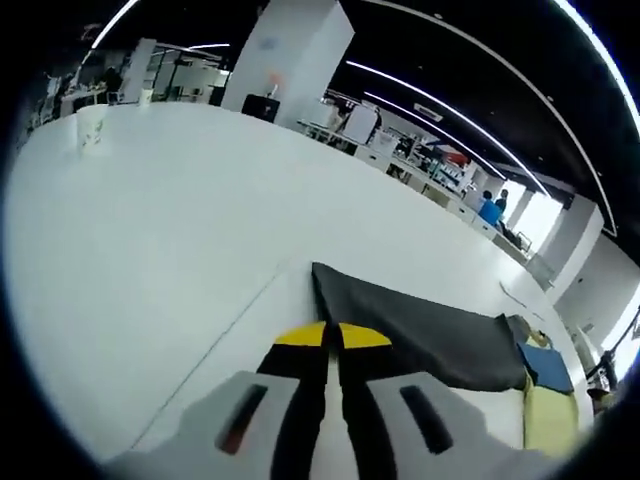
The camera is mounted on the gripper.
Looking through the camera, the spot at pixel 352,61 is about 3.561 m away.
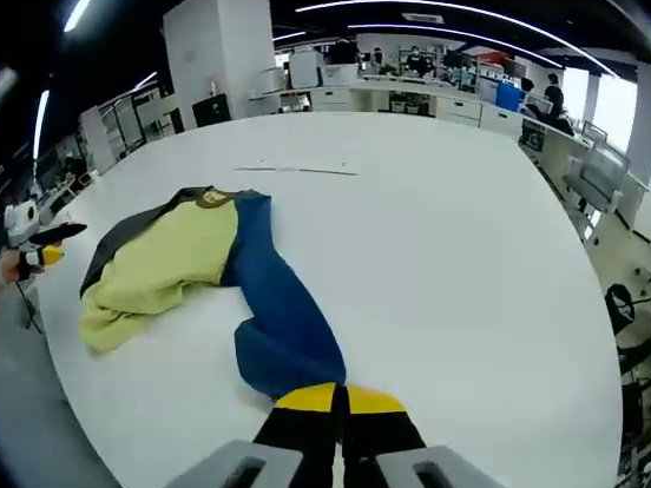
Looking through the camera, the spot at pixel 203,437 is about 0.142 m away.
